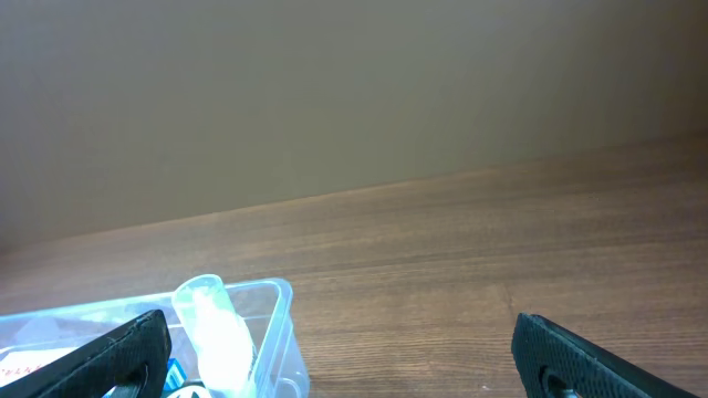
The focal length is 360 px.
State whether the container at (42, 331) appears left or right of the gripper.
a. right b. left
b
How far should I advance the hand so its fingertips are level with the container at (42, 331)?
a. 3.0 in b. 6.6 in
b
